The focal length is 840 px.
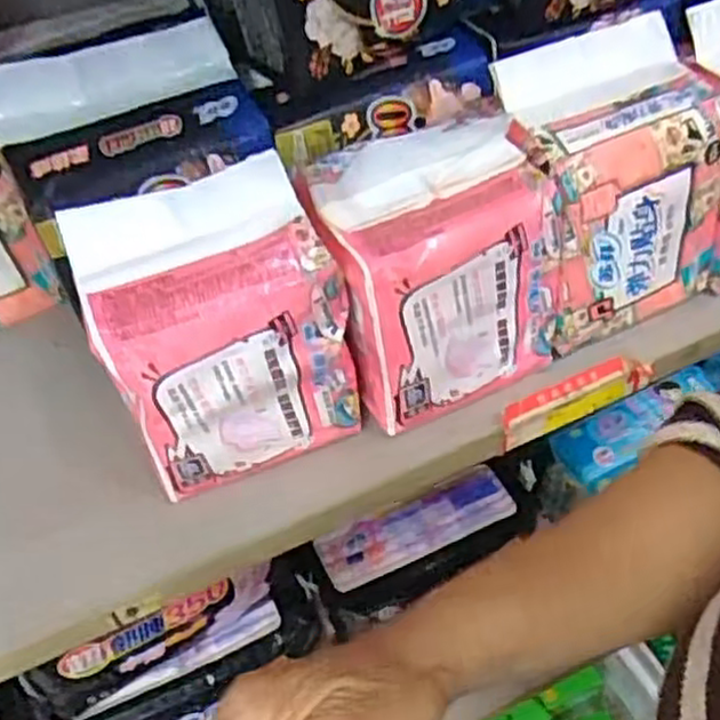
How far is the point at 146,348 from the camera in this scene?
31.9 centimetres

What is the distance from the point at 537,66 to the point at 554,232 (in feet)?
0.254

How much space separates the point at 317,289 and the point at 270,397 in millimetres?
54

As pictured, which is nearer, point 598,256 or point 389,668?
point 389,668

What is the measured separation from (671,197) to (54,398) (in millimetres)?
315

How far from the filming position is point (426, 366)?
1.215ft

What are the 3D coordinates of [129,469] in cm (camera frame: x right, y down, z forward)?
(-10.7, 5.2, 39.8)

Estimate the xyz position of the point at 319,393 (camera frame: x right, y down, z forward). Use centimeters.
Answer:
(-1.7, 1.6, 37.3)

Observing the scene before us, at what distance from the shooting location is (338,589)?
1.829 ft

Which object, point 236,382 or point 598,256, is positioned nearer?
point 236,382

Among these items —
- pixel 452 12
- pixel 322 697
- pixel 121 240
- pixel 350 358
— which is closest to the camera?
pixel 322 697

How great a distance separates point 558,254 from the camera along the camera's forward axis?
1.225ft

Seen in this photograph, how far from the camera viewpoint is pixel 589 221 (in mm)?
369

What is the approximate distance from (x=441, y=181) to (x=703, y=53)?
0.139 meters

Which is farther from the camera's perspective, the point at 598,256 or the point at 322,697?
the point at 598,256

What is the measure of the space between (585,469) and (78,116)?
1.473 ft

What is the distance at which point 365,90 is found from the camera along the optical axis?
16.37 inches

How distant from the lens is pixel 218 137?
0.396 metres

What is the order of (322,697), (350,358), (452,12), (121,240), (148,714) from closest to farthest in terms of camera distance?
(322,697), (121,240), (350,358), (452,12), (148,714)

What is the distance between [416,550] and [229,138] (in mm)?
308

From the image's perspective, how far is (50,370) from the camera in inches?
17.77

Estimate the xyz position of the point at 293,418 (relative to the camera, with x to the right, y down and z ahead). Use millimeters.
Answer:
(-29, 27, 375)

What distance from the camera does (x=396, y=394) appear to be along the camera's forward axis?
375mm
